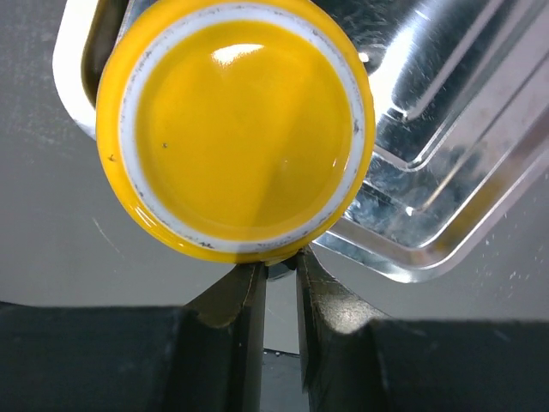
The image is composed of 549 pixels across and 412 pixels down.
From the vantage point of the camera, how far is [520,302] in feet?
0.853

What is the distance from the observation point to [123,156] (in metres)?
0.090

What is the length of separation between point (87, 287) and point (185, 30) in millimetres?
200

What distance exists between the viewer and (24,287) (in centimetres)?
21.7

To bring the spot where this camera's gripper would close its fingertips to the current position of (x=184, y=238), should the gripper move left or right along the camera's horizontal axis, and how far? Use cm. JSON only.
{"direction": "left", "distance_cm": 3.0}

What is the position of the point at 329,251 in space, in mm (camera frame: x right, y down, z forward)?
(34, 30, 224)

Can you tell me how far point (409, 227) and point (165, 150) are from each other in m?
0.175

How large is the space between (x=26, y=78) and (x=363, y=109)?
168 mm

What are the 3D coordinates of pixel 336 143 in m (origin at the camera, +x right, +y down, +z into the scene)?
(0.017, -0.019, 0.100)

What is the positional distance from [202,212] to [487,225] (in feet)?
0.642

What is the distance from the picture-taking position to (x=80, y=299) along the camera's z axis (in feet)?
0.739

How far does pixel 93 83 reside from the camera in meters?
0.160

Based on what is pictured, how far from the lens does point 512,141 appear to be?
19.9 cm

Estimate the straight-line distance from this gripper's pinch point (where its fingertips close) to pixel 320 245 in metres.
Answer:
0.067

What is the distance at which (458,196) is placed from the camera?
0.212 meters

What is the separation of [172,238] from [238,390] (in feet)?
0.161

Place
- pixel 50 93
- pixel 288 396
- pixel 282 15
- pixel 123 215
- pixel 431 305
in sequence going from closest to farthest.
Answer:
1. pixel 282 15
2. pixel 50 93
3. pixel 123 215
4. pixel 431 305
5. pixel 288 396

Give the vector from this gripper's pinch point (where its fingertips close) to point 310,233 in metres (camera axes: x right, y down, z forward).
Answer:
(0.009, -0.010, -0.042)

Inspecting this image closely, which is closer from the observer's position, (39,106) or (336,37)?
(336,37)

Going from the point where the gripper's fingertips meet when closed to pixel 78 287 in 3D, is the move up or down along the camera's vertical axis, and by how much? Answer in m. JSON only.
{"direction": "down", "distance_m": 0.035}

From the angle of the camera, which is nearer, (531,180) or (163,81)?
(163,81)

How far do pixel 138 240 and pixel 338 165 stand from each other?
6.09 inches

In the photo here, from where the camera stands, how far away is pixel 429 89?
18.2 centimetres

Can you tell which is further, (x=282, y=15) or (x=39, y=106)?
(x=39, y=106)

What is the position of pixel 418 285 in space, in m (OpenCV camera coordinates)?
(0.102, 0.057, 0.243)

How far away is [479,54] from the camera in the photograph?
0.176m

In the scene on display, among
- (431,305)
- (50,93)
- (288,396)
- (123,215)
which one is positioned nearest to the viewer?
(50,93)
